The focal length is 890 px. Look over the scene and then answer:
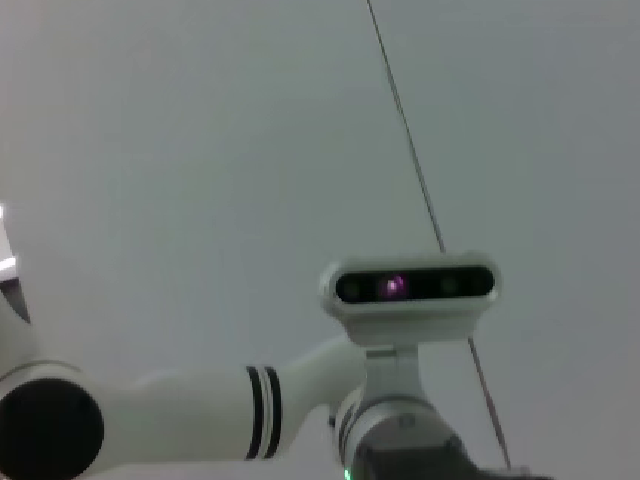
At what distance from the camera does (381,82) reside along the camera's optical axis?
82.7cm

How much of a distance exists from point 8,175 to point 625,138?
22.81 inches

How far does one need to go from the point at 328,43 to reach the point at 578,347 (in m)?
0.361

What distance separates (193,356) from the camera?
0.843m

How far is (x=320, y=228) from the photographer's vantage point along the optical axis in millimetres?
833

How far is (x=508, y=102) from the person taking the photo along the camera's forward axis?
813 millimetres

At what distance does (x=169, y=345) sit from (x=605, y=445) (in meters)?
0.407

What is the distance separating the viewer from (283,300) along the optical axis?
83.4 cm

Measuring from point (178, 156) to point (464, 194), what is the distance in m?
0.271

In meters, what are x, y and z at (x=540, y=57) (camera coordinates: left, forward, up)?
(-0.200, 0.808, 0.167)

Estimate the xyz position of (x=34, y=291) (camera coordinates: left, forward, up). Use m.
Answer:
(0.270, 0.868, -0.048)

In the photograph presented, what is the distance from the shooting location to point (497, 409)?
81.5cm

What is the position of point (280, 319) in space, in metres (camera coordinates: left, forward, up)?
(0.036, 0.834, -0.074)

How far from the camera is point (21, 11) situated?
876 mm

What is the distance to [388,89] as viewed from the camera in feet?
2.710

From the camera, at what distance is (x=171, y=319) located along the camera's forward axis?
2.781ft

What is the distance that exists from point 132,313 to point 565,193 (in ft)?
1.365

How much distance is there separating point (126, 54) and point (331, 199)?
0.240 metres
